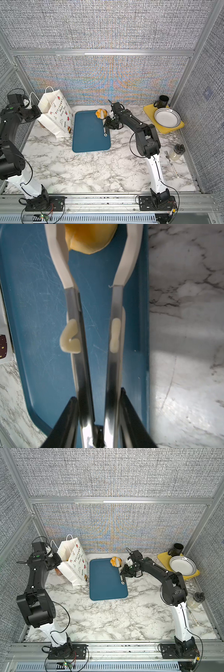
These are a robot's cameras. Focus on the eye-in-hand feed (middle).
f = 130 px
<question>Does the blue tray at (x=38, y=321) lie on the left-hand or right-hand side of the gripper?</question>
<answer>left</answer>
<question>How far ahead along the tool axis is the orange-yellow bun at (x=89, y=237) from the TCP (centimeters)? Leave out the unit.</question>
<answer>5.7</answer>
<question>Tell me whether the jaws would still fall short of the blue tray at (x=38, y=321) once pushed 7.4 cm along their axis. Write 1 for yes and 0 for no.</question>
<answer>1</answer>
